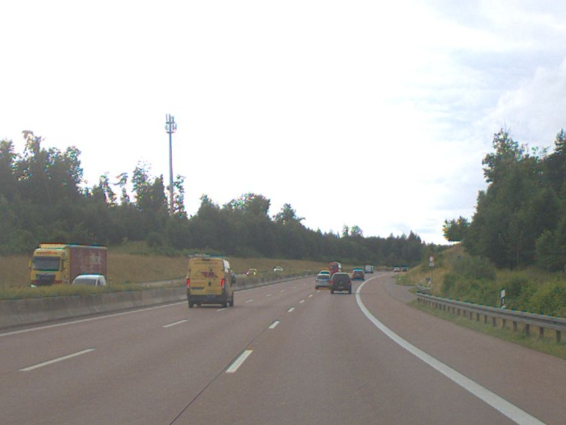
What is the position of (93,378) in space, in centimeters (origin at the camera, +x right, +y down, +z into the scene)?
(-298, 249, 1773)

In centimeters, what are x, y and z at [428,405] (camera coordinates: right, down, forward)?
(182, 231, 1394)

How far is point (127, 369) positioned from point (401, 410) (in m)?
7.00

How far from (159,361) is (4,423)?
9185mm

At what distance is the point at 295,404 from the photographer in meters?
14.0

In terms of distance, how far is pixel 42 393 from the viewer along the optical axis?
15.2 m

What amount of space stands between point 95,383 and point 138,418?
4348 millimetres

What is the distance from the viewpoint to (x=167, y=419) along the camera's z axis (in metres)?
12.5

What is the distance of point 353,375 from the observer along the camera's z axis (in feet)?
61.0

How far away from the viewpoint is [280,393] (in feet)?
50.2

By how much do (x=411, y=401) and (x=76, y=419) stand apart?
4413 mm

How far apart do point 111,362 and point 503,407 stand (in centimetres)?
935

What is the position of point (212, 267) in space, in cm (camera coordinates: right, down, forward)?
(-356, 266, 5704)

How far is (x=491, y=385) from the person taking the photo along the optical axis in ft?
54.9

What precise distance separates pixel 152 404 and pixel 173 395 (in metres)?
1.04

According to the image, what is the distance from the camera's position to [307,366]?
20328mm

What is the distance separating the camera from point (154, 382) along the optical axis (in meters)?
16.9

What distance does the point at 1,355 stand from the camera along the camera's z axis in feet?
74.4
